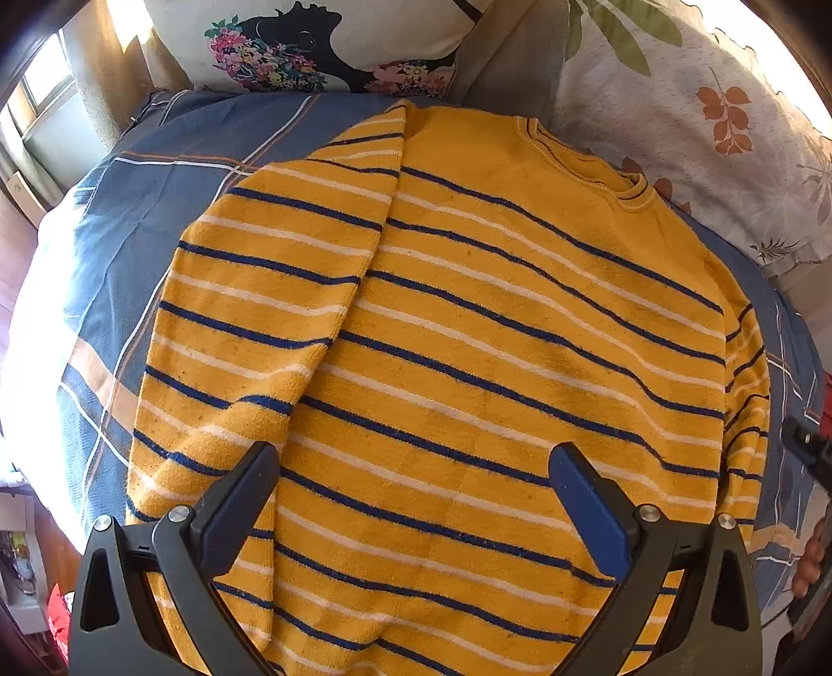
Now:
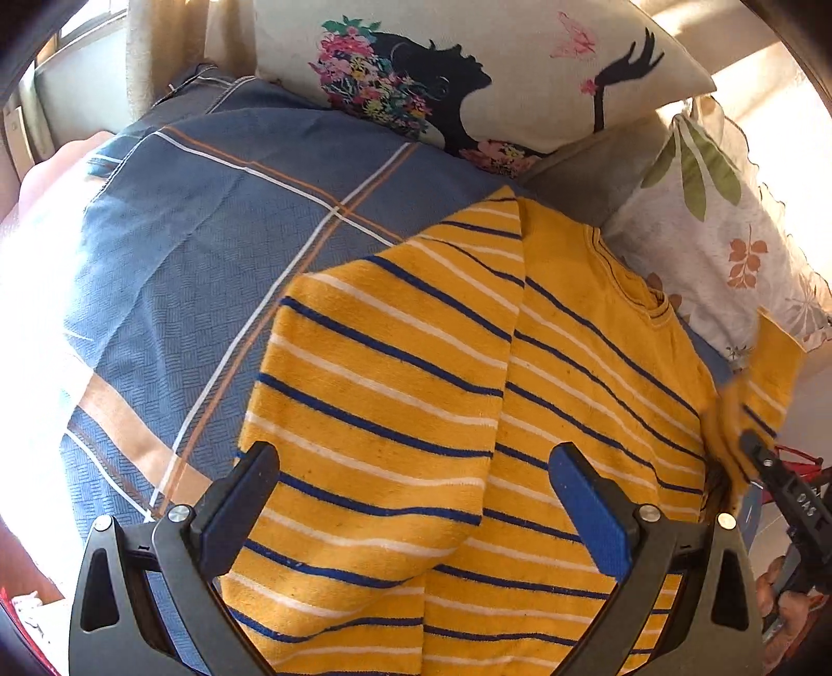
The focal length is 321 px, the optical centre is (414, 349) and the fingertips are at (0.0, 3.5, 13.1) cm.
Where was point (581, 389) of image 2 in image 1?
[490, 271]
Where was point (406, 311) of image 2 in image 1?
[258, 224]
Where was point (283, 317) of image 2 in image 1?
[175, 257]
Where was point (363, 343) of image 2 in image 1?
[228, 260]
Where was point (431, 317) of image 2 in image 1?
[281, 223]
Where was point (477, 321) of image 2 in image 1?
[333, 217]
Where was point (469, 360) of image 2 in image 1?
[323, 253]
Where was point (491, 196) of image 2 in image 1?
[382, 112]
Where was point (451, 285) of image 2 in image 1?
[302, 191]
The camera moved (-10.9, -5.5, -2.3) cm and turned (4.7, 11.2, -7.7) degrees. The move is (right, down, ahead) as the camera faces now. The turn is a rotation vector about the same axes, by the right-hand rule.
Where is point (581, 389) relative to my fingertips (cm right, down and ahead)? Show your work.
Match in image 1: (490, 271)
Lens distortion: too large to triangulate
Estimated depth ≈ 21.1 cm
Right of the camera ≈ 12.2 cm
Down from the camera ≈ 2.9 cm
Offset = (right, down, depth) - fingertips = (12.2, 2.9, 21.1) - (0.0, 3.5, 13.1) = (12.2, -0.6, 8.0) cm
Is that point where the fingertips would close? no
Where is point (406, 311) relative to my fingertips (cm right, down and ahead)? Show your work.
Match in image 1: (258, 224)
Lens distortion: too large to triangulate
Estimated depth ≈ 17.4 cm
Right of the camera = (x - centre x) × depth / focal length = (406 - 414) × 17.4 / 321 = -0.4 cm
Down from the camera = (y - centre y) × depth / focal length = (311 - 349) × 17.4 / 321 = -2.1 cm
Offset = (right, down, depth) - fingertips = (-0.4, -2.1, 17.4) - (0.0, 3.5, 13.1) = (-0.4, -5.6, 4.3) cm
Is that point where the fingertips would close? no
